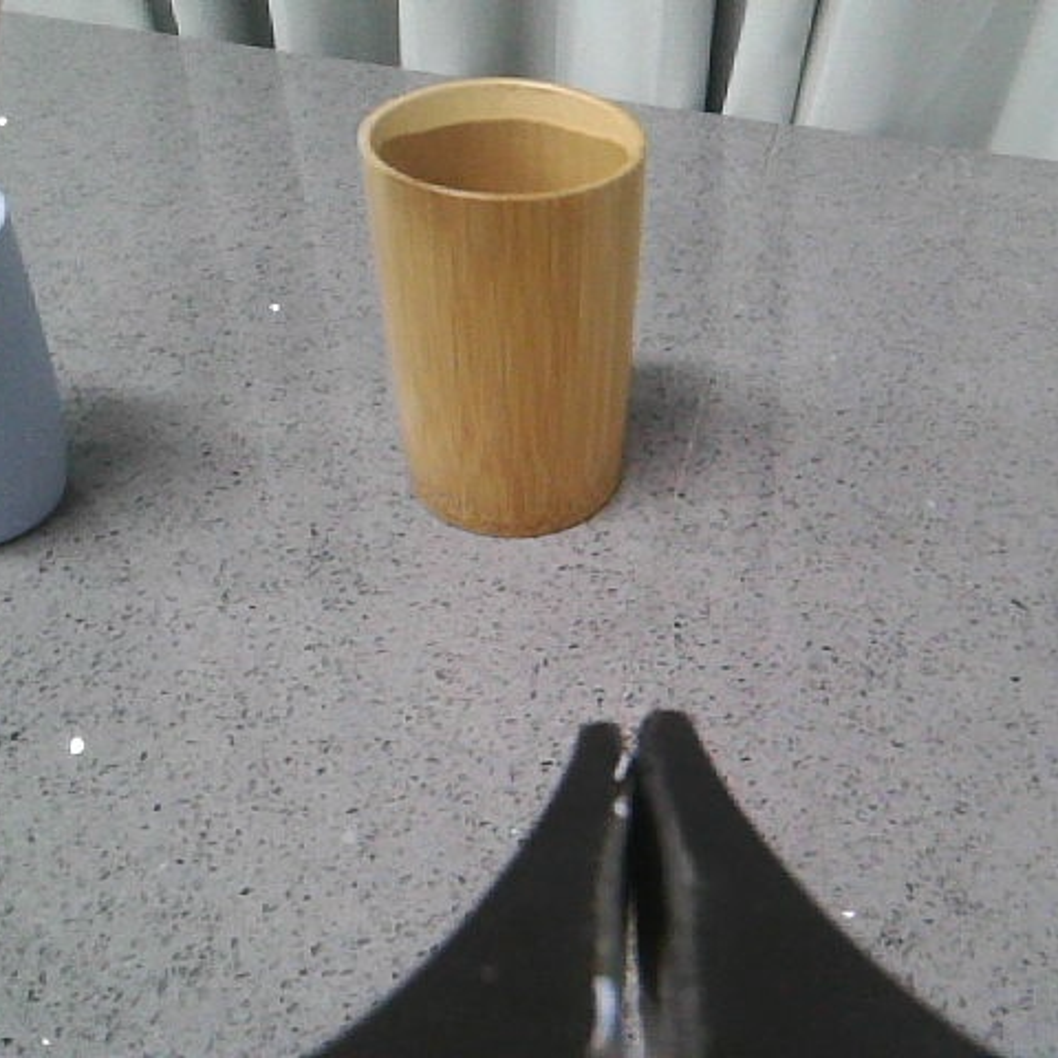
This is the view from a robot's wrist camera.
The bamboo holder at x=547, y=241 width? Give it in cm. Around 7.6cm.
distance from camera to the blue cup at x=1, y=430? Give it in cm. Around 33.2cm.
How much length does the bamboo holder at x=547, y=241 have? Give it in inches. Around 5.8in.
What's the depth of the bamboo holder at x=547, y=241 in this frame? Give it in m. Around 0.298m.
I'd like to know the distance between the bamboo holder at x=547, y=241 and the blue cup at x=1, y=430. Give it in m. Around 0.179m.
